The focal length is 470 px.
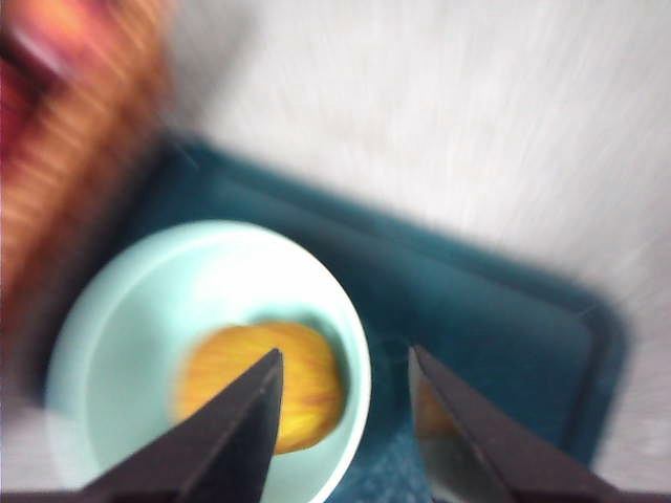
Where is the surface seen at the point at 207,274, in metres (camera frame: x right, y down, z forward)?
(-0.060, 0.011, 0.208)

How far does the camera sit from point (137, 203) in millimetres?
265

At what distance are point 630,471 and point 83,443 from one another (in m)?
0.219

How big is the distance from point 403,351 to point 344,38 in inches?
7.36

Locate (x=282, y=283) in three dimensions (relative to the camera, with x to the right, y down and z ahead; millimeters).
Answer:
(-27, 15, 210)

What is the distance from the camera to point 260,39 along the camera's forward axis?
0.291 m

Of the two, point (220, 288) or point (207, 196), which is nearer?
point (220, 288)

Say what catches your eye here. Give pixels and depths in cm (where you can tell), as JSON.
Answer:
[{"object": "bowl", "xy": [127, 304], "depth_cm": 19.6}, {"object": "yellowish fruit", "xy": [221, 378]}]

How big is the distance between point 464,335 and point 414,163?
0.308 ft

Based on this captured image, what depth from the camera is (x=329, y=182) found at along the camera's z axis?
0.833 feet

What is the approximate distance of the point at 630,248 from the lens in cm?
22.3

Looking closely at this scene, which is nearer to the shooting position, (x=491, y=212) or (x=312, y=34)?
(x=491, y=212)

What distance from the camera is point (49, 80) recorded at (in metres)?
0.243

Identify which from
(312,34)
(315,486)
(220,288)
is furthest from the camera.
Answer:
(312,34)

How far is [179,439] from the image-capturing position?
3.13 inches

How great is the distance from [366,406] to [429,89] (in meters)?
0.180

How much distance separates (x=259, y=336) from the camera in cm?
18.8

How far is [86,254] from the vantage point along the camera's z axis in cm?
26.0
